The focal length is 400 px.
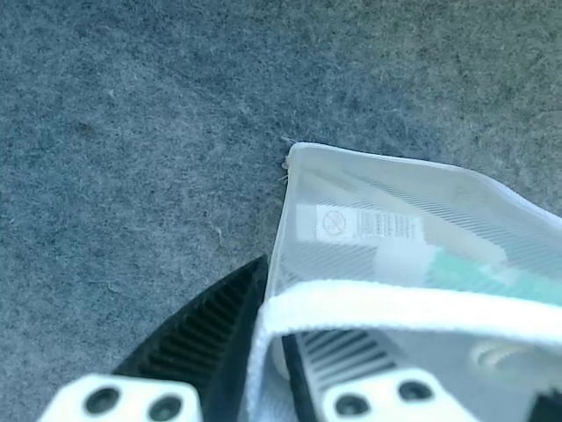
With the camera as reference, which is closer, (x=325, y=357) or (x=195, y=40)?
(x=325, y=357)

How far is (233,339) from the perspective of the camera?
0.099 m

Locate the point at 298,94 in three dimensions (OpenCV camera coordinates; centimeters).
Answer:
(1.2, -7.7, 26.1)

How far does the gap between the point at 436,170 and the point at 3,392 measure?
1.073ft

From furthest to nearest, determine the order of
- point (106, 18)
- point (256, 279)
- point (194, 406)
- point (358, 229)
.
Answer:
1. point (106, 18)
2. point (358, 229)
3. point (256, 279)
4. point (194, 406)

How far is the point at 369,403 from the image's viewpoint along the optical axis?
0.073 meters

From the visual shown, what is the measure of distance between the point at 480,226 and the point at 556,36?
5.52 inches

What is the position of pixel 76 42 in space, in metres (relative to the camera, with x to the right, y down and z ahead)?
(-0.129, -0.107, 0.253)

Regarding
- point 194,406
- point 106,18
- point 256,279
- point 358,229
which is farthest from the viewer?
point 106,18

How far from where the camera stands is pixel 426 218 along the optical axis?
240 mm

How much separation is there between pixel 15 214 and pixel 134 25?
0.475 feet

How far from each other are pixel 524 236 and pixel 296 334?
20.9cm

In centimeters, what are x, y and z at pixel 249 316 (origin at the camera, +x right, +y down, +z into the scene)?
(-0.9, 3.0, 11.4)

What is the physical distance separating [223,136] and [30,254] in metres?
0.149

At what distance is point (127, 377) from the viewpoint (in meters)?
0.081

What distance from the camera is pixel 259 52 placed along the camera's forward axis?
258 mm

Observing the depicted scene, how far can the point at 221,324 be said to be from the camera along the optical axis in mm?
104

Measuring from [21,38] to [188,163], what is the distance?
131 millimetres

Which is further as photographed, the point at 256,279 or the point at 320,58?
the point at 320,58

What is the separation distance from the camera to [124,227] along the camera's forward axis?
0.867ft

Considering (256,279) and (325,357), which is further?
(256,279)

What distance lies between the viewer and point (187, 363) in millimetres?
89

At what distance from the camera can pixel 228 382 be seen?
92mm
